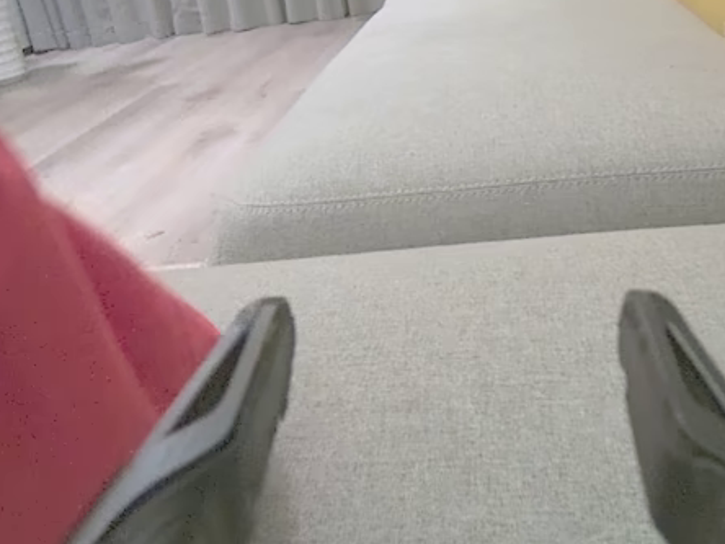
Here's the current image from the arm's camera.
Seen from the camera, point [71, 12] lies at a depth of 403 centimeters.
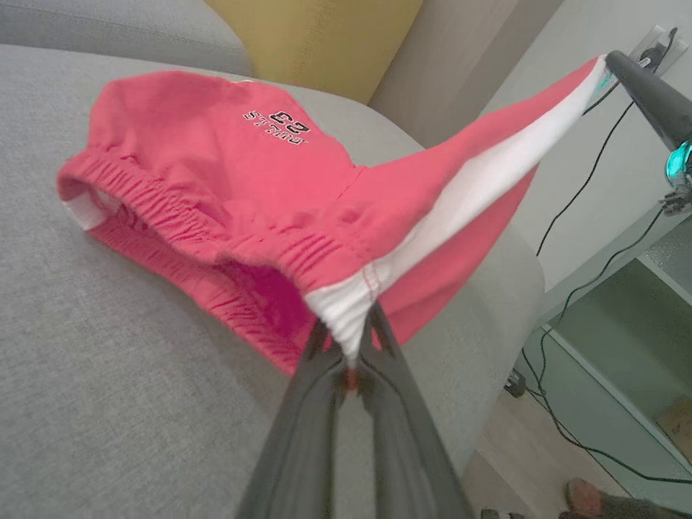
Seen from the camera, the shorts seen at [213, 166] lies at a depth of 21 centimeters.
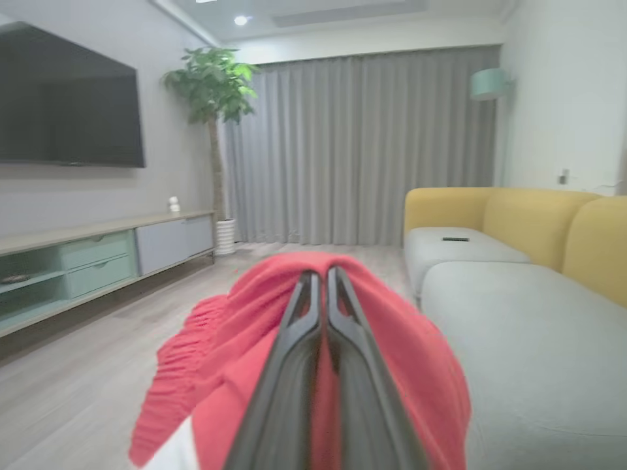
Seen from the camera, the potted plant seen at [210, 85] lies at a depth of 299 centimeters.
